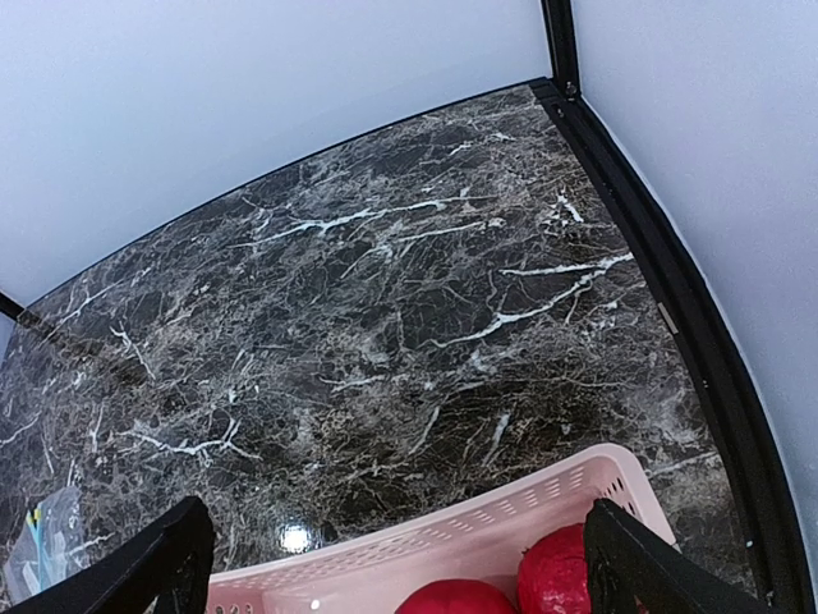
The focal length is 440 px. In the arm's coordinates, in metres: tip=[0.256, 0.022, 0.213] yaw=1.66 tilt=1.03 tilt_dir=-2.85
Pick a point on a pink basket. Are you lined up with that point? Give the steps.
Pink basket: pixel (476, 537)
Spot straight below the gripper: (499, 539)
Gap right in the image ≈ -0.016 m
Gap up in the image ≈ 0.002 m
Image right, in the arm's axes = (cos(yaw), sin(yaw)) = (cos(1.66), sin(1.66)) = (-0.089, 0.996)
Image up, in the arm's axes = (-sin(yaw), cos(yaw)) = (-0.996, -0.089)
Move = gap right × image right + gap up × image up = -0.016 × (-0.089, 0.996) + 0.002 × (-0.996, -0.089) = (-0.001, -0.016) m
Goal = tip + move = (0.256, 0.022) + (-0.001, -0.016) = (0.255, 0.006) m
Distance to move = √((-0.001)² + (-0.016)²) = 0.016 m
Lined up (within 0.02 m)? 0.016 < 0.02, so yes
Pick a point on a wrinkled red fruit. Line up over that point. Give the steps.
Wrinkled red fruit: pixel (444, 595)
Spot straight below the gripper: (499, 539)
Gap right in the image ≈ -0.025 m
Gap up in the image ≈ -0.032 m
Image right, in the arm's axes = (cos(yaw), sin(yaw)) = (cos(1.66), sin(1.66)) = (-0.089, 0.996)
Image up, in the arm's axes = (-sin(yaw), cos(yaw)) = (-0.996, -0.089)
Move = gap right × image right + gap up × image up = -0.025 × (-0.089, 0.996) + (-0.032) × (-0.996, -0.089) = (0.034, -0.022) m
Goal = tip + move = (0.256, 0.022) + (0.034, -0.022) = (0.290, 0.000) m
Distance to move = √(0.034² + (-0.022)²) = 0.040 m
Already lined up (within 0.02 m)? 0.040 ≥ 0.02, so no
